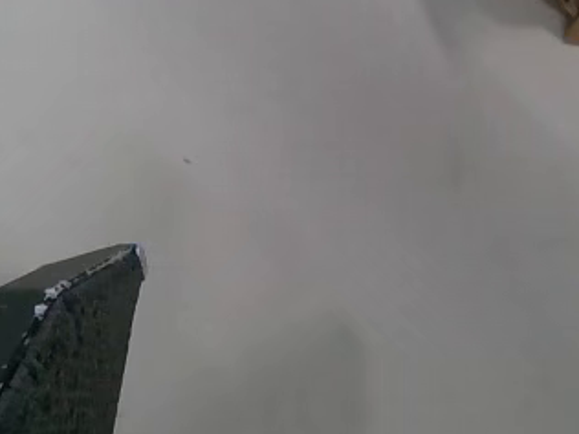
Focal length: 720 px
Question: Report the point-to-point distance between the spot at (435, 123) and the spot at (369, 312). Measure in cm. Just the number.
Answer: 5

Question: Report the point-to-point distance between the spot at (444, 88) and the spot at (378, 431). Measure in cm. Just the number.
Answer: 8

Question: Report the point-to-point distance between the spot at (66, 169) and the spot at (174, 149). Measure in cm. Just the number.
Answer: 2

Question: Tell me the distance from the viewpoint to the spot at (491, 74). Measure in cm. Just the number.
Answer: 17

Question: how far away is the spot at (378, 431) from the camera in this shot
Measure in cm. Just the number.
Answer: 13

